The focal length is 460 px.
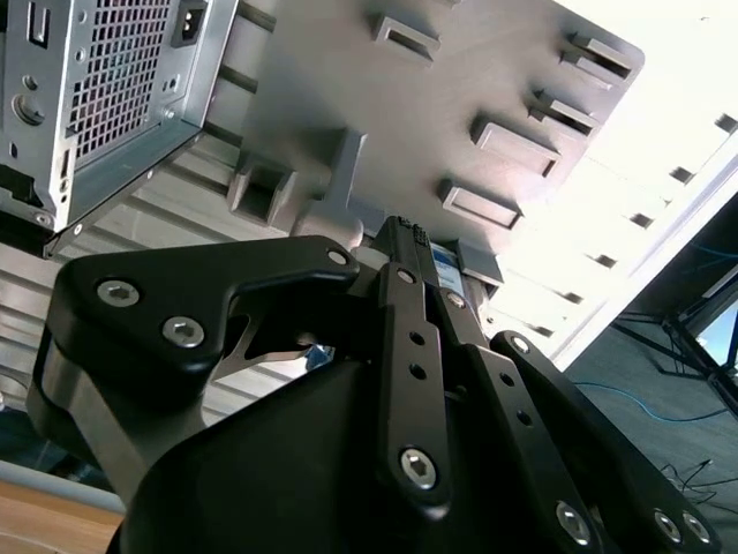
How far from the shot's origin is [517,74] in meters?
0.28

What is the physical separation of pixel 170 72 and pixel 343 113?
10.6 centimetres

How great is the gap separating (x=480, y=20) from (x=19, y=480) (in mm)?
986

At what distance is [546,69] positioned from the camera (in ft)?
0.92

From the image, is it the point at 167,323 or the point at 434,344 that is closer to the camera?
the point at 167,323

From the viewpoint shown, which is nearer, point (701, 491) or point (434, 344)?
point (434, 344)

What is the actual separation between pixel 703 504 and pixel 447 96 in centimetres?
226.7

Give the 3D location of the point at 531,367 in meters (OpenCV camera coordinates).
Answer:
(0.040, 0.023, 0.111)

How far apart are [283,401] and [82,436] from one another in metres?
0.04

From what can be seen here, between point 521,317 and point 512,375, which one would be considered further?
point 521,317

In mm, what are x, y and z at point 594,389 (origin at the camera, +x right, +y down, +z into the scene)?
(746, 380, 1494)

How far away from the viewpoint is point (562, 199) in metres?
0.33

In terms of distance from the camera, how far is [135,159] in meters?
0.23

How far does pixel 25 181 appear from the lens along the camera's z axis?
0.517ft

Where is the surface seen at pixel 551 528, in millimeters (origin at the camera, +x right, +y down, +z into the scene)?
(26, 35, 63)

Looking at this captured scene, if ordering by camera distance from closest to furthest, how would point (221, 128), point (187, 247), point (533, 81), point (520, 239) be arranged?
point (187, 247) < point (533, 81) < point (221, 128) < point (520, 239)

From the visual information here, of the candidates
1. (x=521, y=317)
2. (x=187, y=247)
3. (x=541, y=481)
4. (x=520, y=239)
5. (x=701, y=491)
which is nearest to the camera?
(x=541, y=481)

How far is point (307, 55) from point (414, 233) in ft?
0.59

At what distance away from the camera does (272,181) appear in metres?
0.32

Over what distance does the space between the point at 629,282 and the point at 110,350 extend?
1.277 feet

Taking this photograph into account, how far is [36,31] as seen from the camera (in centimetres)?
13.0

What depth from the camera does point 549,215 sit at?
33.8cm

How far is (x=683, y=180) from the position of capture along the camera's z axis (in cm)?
32.2
